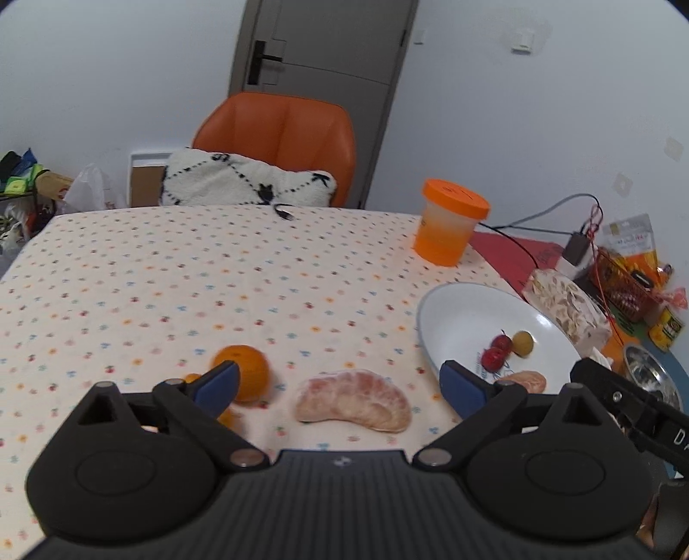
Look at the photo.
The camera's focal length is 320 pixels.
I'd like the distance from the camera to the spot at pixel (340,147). Approximately 809 millimetres
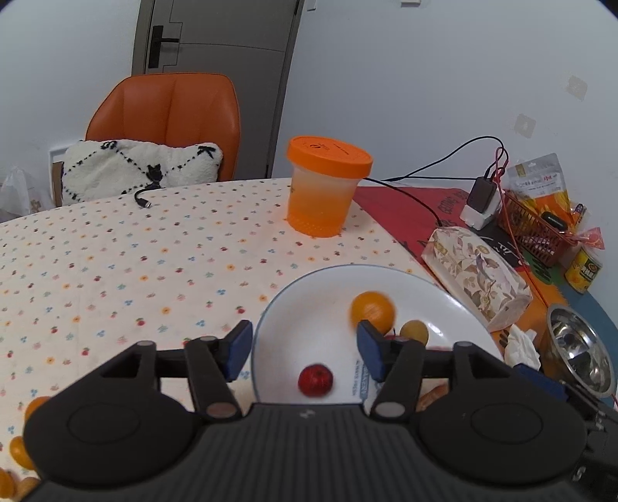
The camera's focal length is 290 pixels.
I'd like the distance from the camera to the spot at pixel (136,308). Approximately 217 millimetres
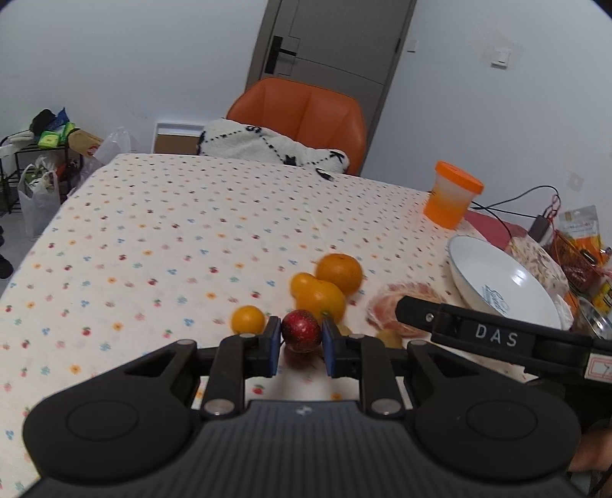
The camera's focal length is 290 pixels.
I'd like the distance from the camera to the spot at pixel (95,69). Approximately 1030 millimetres
